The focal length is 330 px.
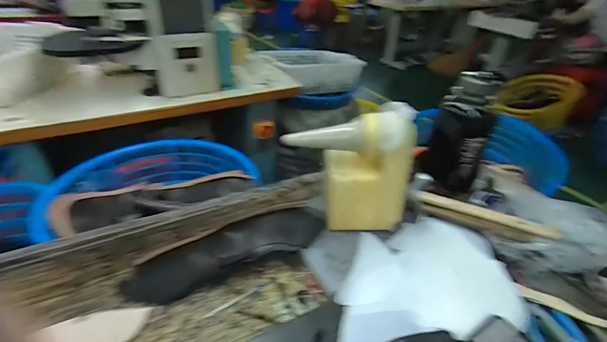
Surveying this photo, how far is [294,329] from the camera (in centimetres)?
42.9

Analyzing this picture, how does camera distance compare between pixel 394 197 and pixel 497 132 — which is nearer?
pixel 394 197

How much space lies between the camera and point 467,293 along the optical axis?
47.4 cm

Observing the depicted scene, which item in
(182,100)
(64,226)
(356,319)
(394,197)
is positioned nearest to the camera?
(356,319)

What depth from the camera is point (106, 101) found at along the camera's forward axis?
41.80 inches

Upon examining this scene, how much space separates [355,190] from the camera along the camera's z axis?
54.7 cm

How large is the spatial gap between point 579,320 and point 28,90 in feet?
4.784

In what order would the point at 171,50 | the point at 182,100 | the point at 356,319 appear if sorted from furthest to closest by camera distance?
the point at 182,100
the point at 171,50
the point at 356,319

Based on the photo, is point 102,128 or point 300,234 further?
point 102,128

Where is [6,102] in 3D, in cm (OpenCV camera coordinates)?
(-89.6, -20.6, 98.1)

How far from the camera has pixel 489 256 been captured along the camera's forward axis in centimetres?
51.7

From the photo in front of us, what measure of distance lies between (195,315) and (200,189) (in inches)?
18.19

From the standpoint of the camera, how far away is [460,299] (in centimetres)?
46.5

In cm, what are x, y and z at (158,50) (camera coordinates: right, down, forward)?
(-46.2, -38.1, 103.4)

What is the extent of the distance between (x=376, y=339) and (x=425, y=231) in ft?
0.688

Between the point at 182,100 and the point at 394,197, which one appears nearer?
the point at 394,197

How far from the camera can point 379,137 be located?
1.626 feet

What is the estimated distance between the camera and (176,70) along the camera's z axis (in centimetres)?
108.0

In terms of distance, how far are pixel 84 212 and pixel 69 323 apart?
49.4 centimetres

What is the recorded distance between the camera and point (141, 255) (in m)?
0.523

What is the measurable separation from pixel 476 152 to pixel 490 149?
30.55 inches

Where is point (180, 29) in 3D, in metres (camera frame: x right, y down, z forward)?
(-0.382, -0.439, 1.013)

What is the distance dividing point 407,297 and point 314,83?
111.7cm
